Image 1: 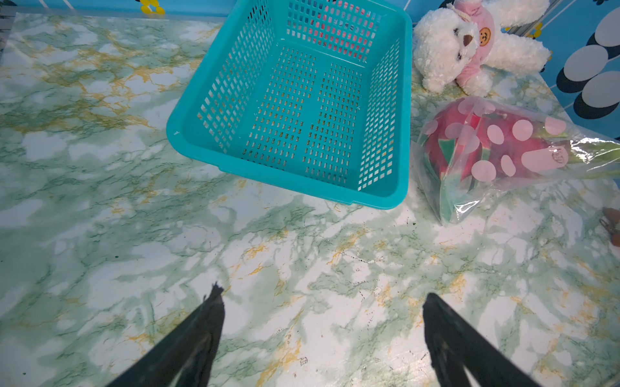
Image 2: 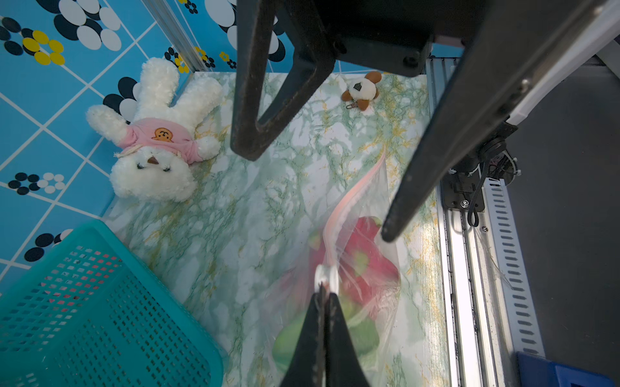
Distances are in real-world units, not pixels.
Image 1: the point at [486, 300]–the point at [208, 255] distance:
408 mm
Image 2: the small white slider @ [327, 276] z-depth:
102 mm
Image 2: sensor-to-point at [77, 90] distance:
445 mm
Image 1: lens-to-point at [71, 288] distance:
239 mm
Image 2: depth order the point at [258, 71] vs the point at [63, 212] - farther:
the point at [63, 212]
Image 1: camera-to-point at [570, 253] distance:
395 mm
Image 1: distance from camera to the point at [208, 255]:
277 mm
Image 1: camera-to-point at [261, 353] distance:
251 mm
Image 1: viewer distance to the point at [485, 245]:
365 mm
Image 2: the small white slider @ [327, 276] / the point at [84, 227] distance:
467 mm
